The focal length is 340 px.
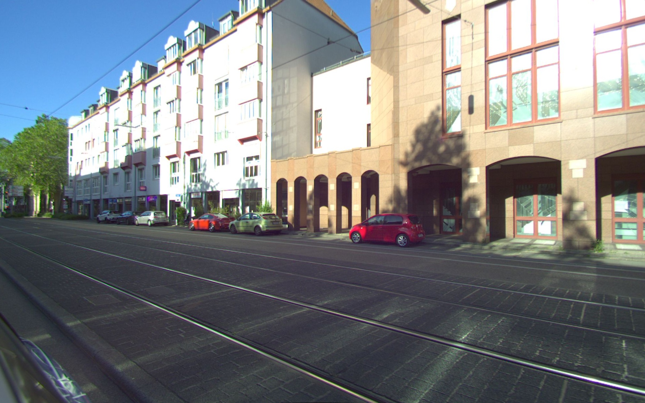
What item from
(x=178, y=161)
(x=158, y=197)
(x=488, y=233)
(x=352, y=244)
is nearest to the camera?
(x=352, y=244)

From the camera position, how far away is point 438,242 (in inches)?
586

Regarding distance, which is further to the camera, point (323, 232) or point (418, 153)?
point (323, 232)

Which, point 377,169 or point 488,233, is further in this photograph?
point 377,169

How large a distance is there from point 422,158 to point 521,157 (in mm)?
4430

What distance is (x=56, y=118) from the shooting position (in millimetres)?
72003

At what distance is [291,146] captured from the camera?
25.8 m

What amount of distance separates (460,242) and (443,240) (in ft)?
2.44

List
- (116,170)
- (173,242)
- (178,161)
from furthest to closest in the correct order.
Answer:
(116,170) > (178,161) > (173,242)

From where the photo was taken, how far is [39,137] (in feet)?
219

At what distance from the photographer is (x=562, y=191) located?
50.1 feet

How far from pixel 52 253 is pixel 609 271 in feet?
47.1

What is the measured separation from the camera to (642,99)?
11603mm

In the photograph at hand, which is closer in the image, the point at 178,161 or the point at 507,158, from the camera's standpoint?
the point at 507,158

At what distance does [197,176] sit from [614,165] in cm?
3139

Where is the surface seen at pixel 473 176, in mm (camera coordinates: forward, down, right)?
(14943, -1040, 6955)

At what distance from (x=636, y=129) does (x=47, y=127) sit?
268ft

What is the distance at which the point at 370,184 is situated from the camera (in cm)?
2332

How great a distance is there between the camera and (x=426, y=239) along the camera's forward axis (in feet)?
51.8

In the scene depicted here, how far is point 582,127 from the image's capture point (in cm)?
1245

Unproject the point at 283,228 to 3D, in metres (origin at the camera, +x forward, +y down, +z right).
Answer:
(22.96, 1.89, -2.31)

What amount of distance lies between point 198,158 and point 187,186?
2910mm

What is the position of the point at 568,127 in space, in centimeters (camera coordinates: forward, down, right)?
(1270, -268, 950)
